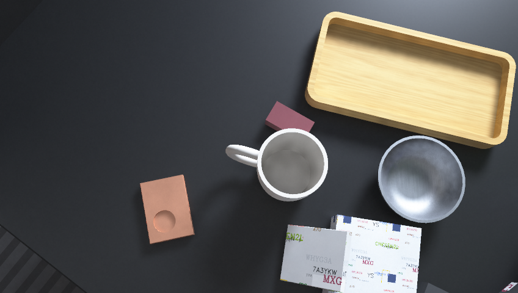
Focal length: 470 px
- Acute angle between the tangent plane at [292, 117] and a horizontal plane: 0°
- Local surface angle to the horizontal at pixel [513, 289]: 90°
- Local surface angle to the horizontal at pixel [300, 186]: 0°
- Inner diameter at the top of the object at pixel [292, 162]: 6.3 cm
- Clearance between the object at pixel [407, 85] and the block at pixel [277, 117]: 2.1 cm
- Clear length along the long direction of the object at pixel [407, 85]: 21.9 cm
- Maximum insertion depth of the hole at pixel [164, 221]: 0.4 cm
